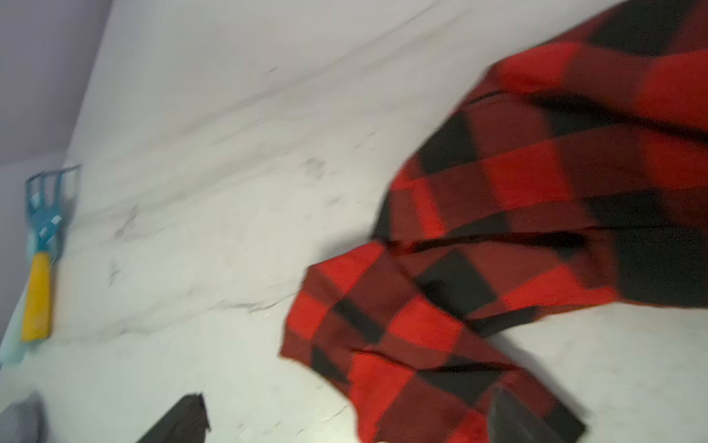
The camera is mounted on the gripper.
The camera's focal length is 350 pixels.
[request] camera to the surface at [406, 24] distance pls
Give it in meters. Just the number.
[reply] 0.292
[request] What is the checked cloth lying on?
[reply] The checked cloth is lying on a white surface with grey marble-like veins.
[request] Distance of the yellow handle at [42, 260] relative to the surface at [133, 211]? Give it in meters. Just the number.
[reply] 0.148
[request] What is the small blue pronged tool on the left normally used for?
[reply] It looks like a small hand fork or rake, which is normally used for loosening or raking soil.
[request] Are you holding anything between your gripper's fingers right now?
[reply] No, the gripper's fingers look open, with nothing held between them.
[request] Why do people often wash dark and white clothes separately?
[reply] They do it so that dye from the dark clothes doesn't stain the white ones.
